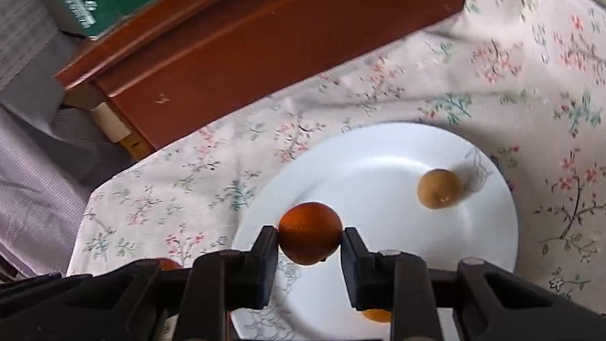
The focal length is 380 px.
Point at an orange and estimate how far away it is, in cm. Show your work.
Location: (310, 228)
Opposite edges: (296, 205), (323, 260)
Size in pixels = √((323 − 296)² + (260 − 205)²) = 61 px
Real size ≈ 2.3 cm
Depth = focal length × real size / size in pixels = 380 × 2.3 / 61 = 14.3 cm
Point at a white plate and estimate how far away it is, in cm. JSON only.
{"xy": [364, 172], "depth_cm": 29.9}
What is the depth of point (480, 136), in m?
0.275
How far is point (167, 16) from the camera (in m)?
0.329
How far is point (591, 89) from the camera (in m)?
0.228
